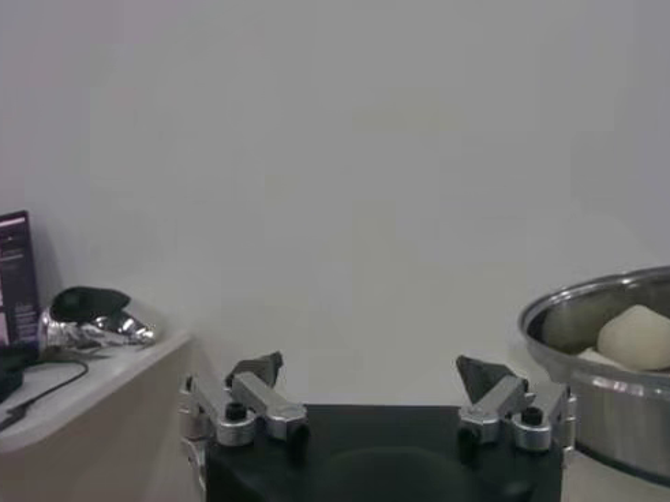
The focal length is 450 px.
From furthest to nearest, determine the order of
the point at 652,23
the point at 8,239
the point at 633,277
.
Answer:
1. the point at 8,239
2. the point at 652,23
3. the point at 633,277

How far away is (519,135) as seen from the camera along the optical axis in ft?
2.20

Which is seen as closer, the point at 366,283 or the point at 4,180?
the point at 366,283

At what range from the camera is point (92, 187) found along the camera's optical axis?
0.77 m

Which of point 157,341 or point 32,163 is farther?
point 32,163

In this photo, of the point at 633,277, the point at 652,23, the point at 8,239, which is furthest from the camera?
the point at 8,239

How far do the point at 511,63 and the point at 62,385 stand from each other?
745mm

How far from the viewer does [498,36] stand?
66.7 centimetres

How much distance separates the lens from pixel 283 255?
0.74 metres

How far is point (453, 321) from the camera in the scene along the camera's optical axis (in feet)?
2.31

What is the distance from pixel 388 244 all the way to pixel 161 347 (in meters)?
0.38

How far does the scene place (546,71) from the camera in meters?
0.66

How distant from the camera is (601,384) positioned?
281 millimetres

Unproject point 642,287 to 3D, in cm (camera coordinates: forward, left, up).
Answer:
(44.9, -31.7, -3.7)

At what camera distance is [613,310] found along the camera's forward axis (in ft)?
1.47

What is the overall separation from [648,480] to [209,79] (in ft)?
2.43

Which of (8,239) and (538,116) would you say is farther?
(8,239)

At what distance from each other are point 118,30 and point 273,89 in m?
0.28

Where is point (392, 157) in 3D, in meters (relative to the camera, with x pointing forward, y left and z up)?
(0.701, -0.090, 0.145)

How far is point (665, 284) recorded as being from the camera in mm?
444

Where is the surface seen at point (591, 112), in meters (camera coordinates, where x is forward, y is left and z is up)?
(0.653, -0.381, 0.205)

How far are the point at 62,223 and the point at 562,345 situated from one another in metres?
0.79

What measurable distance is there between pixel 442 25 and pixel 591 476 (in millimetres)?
624
